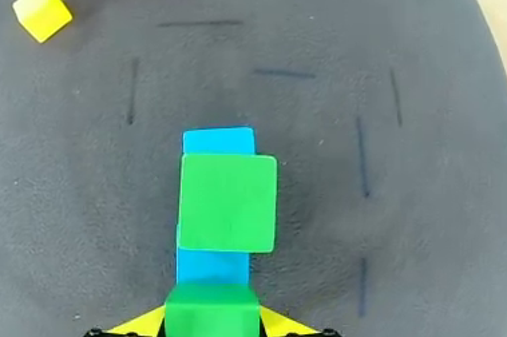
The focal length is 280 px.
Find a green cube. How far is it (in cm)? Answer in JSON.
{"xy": [228, 202], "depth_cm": 8.6}
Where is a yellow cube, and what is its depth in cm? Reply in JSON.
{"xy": [43, 12], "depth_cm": 12.4}
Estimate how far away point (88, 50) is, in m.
0.146
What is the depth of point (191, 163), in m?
0.086
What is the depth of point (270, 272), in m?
0.143
